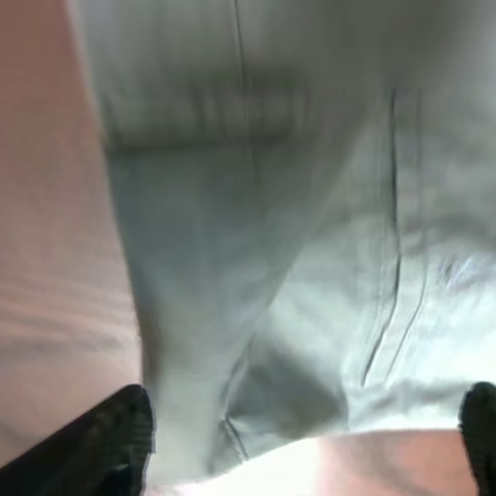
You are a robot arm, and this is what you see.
In the photo, the cloth near (485, 232) is found to the right of the gripper.
The forward offset of the cloth near (485, 232) from the gripper's fingertips along the approach axis is 4.6 in.
